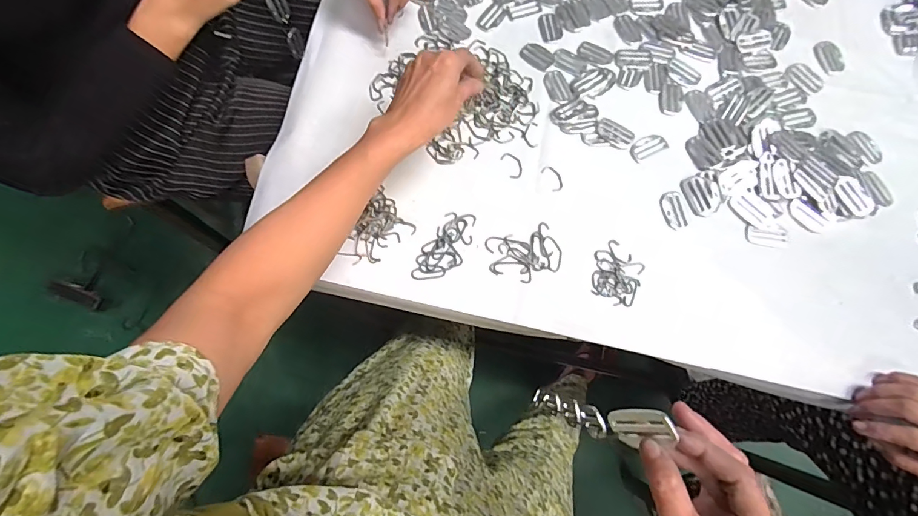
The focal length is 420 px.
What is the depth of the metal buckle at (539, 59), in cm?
54.8
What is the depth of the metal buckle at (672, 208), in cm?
49.7
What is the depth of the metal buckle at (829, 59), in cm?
55.2
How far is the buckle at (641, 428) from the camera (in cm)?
28.0
